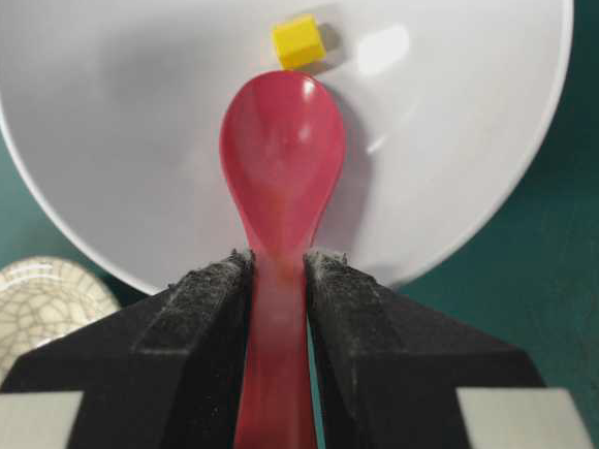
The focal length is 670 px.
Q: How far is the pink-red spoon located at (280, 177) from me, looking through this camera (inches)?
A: 7.4 in
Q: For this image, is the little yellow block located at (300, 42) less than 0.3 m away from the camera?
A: yes
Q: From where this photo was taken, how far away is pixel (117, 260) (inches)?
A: 6.9 in
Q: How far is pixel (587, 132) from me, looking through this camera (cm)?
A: 22.4 cm
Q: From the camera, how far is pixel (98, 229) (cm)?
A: 18.0 cm
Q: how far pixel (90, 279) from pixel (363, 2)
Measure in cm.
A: 12.6 cm
